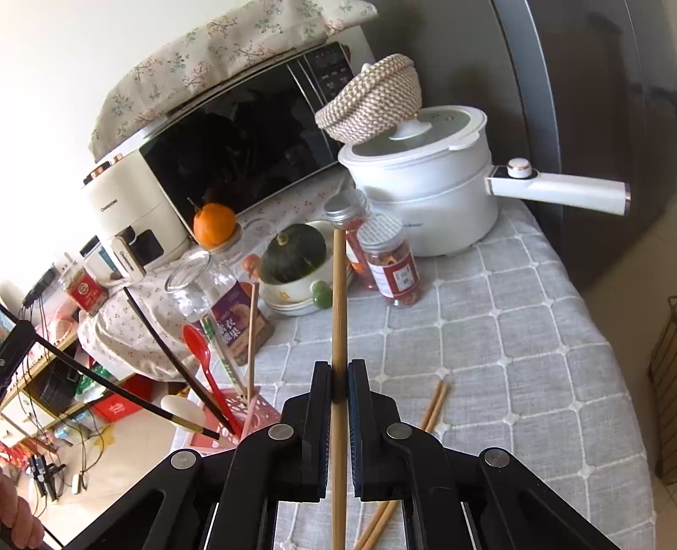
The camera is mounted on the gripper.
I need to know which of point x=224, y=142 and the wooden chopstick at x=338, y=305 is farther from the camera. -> That's point x=224, y=142.
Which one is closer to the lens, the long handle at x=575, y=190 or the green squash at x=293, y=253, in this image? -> The long handle sits closer.
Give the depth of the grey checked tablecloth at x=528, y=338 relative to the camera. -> Estimated at 0.311 meters.
